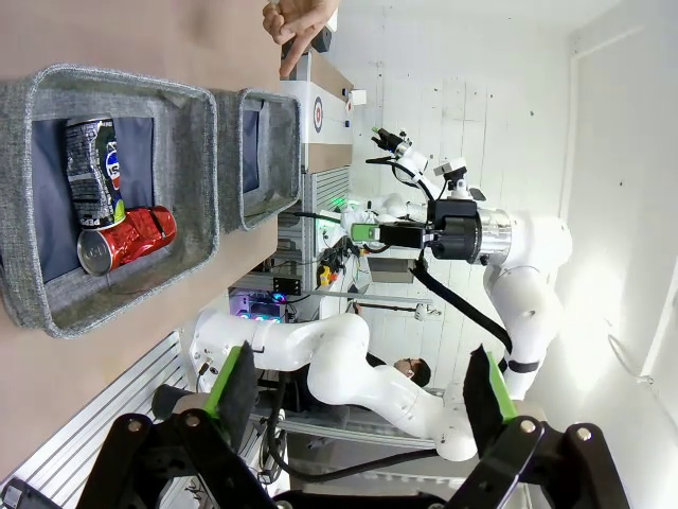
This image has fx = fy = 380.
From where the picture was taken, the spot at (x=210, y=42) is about 0.53 m away.
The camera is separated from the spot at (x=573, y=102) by 2.82 m.
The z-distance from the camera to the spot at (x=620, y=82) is 2.08 m.
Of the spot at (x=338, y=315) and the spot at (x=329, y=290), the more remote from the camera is the spot at (x=329, y=290).
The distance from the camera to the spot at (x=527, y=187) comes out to 3.13 m.
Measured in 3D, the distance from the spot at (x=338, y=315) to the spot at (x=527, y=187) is 2.90 m.
